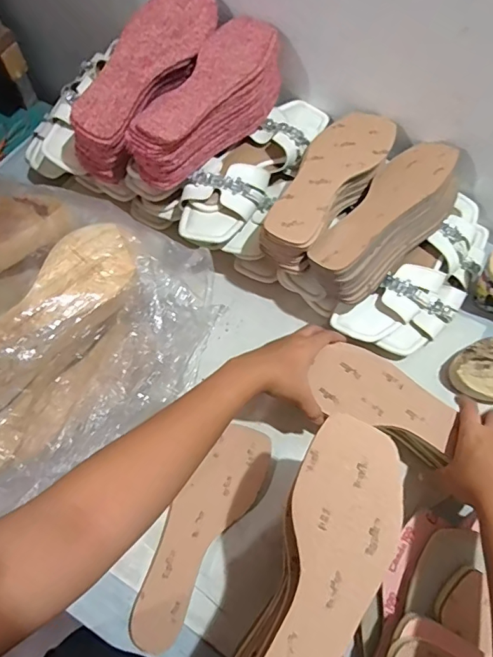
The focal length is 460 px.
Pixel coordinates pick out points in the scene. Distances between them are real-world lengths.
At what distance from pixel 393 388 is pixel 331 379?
69 mm

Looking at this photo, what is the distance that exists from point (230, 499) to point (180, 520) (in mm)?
59

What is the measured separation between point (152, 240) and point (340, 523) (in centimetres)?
32.5

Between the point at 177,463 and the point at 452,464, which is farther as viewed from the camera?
the point at 452,464

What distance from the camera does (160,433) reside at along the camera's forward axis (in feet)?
1.251

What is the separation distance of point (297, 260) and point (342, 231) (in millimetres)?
62

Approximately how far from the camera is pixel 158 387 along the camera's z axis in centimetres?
48.3

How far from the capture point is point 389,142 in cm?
58.5

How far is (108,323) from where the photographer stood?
49.1 centimetres

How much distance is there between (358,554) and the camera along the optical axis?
0.344m

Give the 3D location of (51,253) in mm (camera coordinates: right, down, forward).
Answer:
(-175, -68, 412)

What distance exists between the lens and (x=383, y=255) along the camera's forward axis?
537mm

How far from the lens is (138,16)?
0.574 meters

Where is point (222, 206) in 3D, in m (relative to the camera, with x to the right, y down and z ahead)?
(-0.030, -0.156, 0.587)

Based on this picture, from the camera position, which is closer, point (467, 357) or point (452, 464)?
point (452, 464)

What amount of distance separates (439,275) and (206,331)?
0.962ft

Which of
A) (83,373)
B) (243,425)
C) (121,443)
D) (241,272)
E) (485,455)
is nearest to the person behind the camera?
(121,443)

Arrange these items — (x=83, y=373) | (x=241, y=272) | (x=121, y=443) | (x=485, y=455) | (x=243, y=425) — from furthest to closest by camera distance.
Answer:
(x=241, y=272)
(x=243, y=425)
(x=83, y=373)
(x=485, y=455)
(x=121, y=443)

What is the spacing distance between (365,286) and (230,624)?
392 mm

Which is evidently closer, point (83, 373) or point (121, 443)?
point (121, 443)

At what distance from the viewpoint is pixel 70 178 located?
70.3 centimetres

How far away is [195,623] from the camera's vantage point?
47.5 centimetres

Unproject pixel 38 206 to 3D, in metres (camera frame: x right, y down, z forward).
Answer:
(-0.199, -0.117, 0.439)
